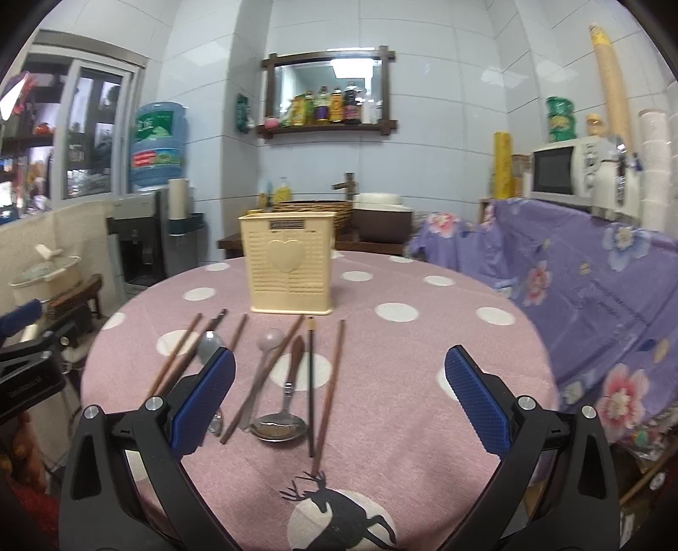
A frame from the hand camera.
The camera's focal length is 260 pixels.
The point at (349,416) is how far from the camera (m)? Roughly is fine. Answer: 0.21 m.
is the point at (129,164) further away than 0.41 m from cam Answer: yes
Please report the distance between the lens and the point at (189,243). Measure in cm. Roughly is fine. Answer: I'd estimate 108 cm.
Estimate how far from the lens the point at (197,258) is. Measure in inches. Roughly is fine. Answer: Its depth is about 46 in.
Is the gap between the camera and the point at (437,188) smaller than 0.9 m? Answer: no
